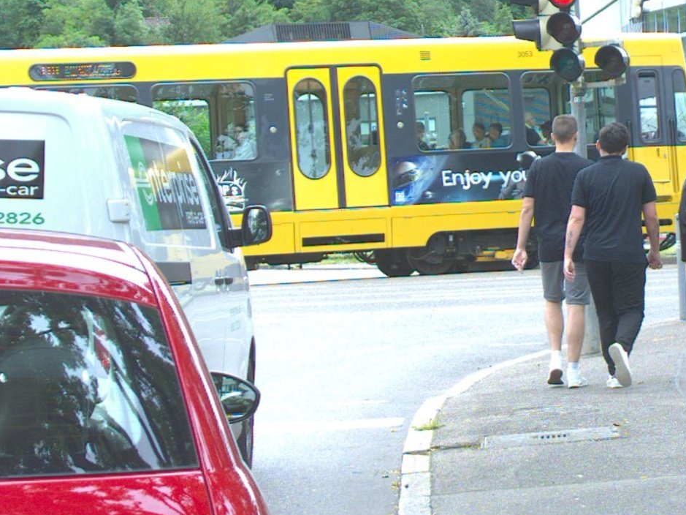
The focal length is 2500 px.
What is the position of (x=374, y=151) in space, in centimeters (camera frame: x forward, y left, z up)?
(3578, -45, 150)

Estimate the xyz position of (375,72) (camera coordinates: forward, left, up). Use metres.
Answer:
(35.87, -0.46, 2.63)

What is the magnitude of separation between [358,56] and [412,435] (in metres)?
20.6

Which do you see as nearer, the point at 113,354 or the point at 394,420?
the point at 113,354

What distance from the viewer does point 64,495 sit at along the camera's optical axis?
4.17m

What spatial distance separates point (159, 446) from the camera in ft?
14.2

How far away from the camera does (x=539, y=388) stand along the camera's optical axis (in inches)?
690

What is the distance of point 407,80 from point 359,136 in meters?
1.94

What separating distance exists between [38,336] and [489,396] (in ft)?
41.0

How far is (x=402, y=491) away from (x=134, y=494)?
8.74 meters

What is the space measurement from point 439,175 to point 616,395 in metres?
20.0

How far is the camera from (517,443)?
1366cm

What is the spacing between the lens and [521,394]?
56.0ft

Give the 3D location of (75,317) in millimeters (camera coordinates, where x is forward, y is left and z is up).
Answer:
(4644, 494, -109)

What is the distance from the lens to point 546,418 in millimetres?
14615

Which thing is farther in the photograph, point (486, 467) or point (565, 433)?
point (565, 433)

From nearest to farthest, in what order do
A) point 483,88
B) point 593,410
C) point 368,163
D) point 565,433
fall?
1. point 565,433
2. point 593,410
3. point 368,163
4. point 483,88

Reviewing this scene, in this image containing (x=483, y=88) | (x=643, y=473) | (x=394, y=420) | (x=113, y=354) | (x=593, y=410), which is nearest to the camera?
(x=113, y=354)

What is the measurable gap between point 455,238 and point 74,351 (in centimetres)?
3136

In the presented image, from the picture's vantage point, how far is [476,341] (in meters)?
22.9

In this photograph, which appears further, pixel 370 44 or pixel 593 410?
pixel 370 44

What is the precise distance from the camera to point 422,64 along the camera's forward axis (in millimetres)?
36032

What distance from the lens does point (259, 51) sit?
35412 millimetres
